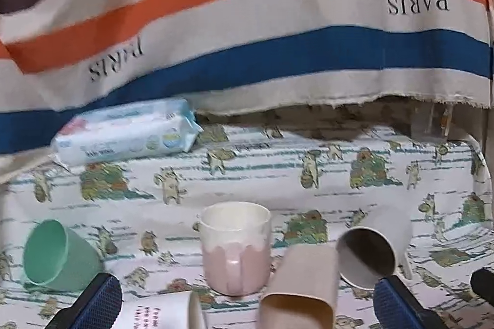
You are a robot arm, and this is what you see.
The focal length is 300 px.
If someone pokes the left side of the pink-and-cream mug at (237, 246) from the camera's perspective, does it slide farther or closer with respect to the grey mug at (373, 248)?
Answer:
Closer.
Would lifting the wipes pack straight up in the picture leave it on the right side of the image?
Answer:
No.
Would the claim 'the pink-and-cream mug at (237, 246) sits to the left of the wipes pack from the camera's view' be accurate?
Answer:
No.
